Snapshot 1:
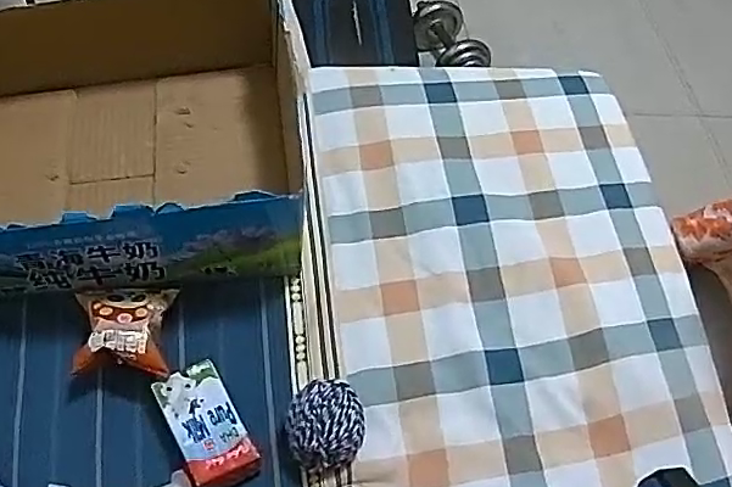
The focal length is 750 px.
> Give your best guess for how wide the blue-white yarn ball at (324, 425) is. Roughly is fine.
5 cm.
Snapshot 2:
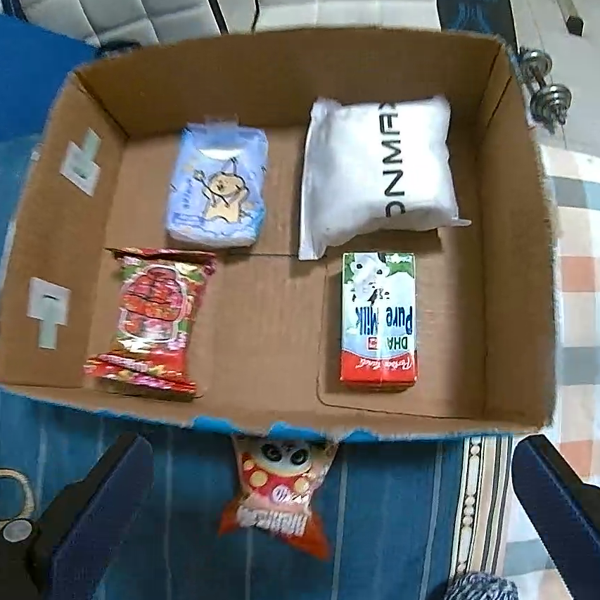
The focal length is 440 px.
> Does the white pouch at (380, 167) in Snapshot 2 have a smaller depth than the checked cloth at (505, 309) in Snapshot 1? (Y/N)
Y.
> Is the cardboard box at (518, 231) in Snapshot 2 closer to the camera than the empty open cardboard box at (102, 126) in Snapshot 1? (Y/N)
Y.
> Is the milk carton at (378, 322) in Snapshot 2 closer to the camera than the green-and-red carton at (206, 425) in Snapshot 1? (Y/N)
Y.
